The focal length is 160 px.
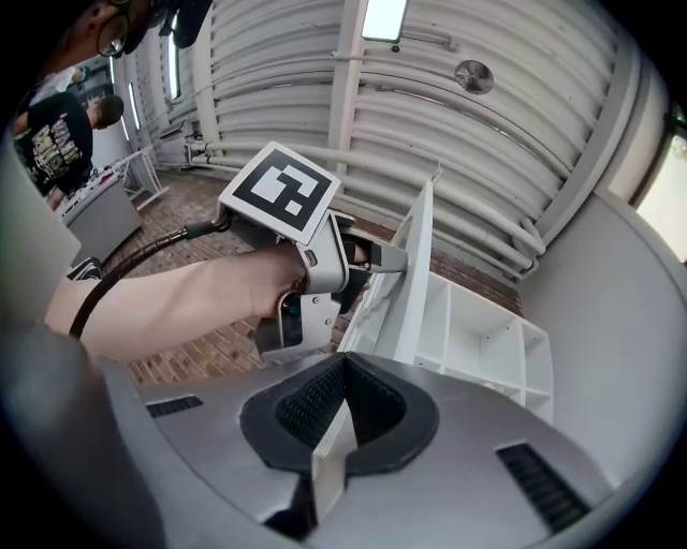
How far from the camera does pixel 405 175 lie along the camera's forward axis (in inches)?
34.90

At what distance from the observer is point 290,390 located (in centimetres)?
5.9

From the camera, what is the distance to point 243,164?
4.128 feet

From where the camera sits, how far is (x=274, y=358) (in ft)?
0.354

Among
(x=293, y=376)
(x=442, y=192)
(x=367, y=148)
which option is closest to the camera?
(x=293, y=376)

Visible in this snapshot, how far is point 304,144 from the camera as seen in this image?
4.350ft

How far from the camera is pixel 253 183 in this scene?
8.9 cm

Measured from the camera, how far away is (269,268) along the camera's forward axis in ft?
0.398

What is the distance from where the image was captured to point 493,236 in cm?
88.1

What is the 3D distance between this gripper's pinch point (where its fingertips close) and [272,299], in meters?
0.063

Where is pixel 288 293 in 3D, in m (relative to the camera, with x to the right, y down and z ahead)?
(-0.045, 0.017, 0.125)

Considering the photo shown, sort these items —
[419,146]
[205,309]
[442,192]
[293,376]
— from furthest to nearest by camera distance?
1. [419,146]
2. [442,192]
3. [205,309]
4. [293,376]

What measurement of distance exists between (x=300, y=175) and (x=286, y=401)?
13.3 centimetres

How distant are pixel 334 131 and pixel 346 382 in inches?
57.13

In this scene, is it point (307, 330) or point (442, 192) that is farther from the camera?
point (442, 192)

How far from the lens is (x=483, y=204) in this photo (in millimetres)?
790

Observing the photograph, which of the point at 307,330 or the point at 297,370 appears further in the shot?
the point at 307,330

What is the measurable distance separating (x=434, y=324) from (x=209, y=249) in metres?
1.304

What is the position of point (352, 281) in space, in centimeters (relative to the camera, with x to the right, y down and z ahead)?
(0.8, 1.0, 17.6)

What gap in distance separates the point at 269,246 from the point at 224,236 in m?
1.166

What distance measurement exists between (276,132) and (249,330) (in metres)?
1.876

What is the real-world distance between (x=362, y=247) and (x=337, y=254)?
4.4cm

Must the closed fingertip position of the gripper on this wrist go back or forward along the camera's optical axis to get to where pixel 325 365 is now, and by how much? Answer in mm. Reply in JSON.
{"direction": "back", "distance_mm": 19}

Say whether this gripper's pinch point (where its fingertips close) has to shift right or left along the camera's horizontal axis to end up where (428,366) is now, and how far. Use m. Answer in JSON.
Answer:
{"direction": "right", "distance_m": 0.227}

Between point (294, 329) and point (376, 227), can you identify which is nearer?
point (294, 329)

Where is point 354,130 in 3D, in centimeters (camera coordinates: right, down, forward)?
(8.0, -117.6, 108.5)

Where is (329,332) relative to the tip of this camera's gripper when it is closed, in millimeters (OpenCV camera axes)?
(-7, -1, 28)
